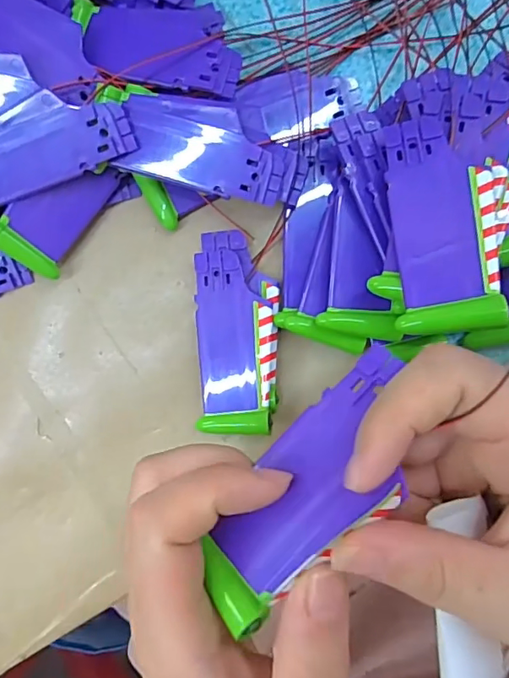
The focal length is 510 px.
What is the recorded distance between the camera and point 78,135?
8.90 inches

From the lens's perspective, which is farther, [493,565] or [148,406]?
[148,406]

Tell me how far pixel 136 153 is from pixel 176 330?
89mm

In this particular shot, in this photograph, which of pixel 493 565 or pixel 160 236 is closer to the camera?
pixel 493 565

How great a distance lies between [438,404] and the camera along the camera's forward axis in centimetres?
13.7

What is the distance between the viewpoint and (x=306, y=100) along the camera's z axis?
24.2cm

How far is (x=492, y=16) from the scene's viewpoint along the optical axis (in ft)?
0.782

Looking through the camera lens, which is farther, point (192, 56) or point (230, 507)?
point (192, 56)

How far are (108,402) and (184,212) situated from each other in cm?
10.7

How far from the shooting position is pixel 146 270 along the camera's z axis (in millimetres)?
264

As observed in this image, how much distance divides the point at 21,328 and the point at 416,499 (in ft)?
0.704

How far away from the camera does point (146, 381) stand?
269mm

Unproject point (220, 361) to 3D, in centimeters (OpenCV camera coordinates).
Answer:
(-1.7, 1.1, 25.1)

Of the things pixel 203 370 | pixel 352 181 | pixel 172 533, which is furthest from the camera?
pixel 203 370

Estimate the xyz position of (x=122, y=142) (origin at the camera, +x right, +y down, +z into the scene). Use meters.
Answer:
(-0.060, -0.090, 0.229)

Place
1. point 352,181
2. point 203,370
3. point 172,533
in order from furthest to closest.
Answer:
point 203,370, point 352,181, point 172,533

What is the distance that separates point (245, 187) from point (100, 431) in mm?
147

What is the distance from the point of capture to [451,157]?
20.6 centimetres

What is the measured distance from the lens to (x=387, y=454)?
13.9cm

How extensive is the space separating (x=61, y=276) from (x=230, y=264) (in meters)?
0.091

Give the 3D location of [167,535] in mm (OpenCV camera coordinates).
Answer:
(-24, 53, 138)

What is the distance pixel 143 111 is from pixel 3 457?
0.652 feet

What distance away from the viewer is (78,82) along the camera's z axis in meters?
0.232
